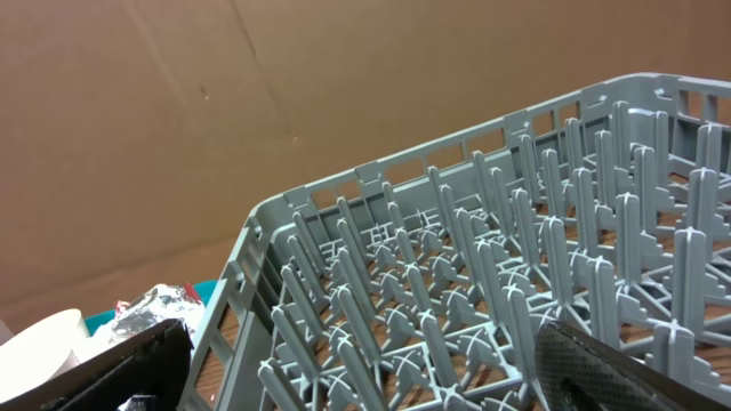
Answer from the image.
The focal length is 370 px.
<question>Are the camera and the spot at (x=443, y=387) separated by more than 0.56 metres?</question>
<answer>no</answer>
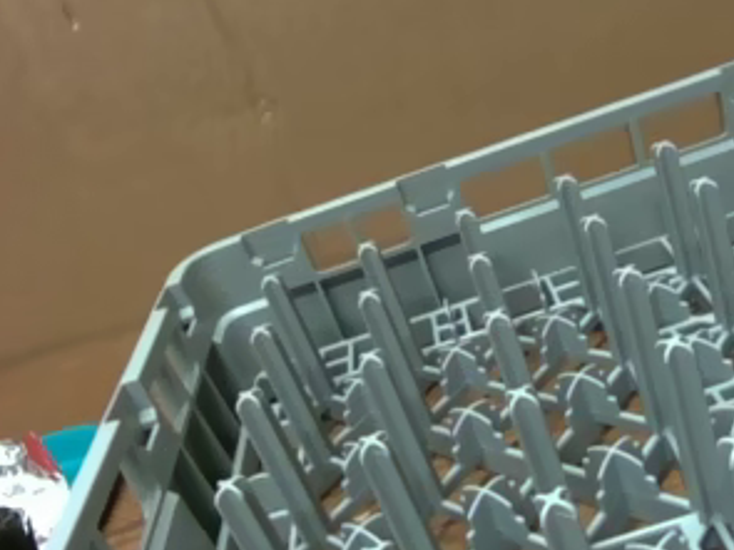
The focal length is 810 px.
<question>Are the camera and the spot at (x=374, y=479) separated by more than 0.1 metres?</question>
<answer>yes</answer>
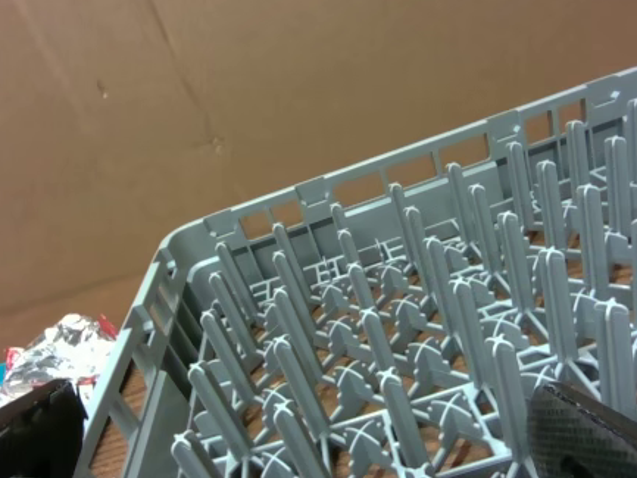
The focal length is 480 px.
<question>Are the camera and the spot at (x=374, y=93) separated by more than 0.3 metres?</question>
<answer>yes</answer>
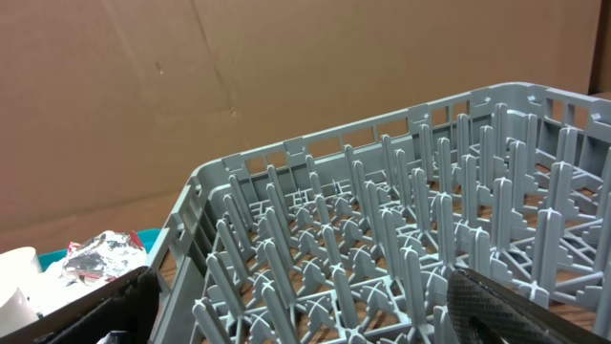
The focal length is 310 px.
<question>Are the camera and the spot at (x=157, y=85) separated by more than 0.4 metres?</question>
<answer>yes</answer>
